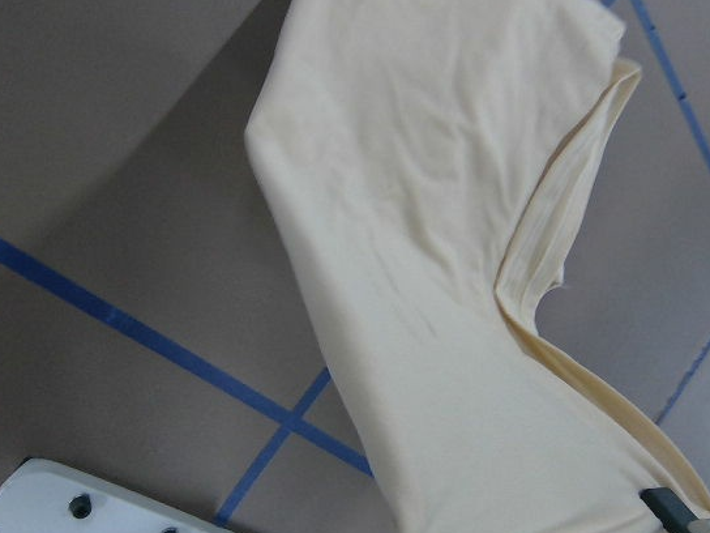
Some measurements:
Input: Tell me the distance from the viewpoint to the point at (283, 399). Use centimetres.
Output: 38.1
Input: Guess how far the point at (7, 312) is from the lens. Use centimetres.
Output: 29.0
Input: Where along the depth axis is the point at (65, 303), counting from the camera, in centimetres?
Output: 30.2
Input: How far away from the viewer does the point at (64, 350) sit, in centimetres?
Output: 30.7
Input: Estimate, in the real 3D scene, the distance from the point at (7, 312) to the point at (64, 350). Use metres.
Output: 0.033
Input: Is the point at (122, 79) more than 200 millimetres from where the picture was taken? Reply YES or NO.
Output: YES
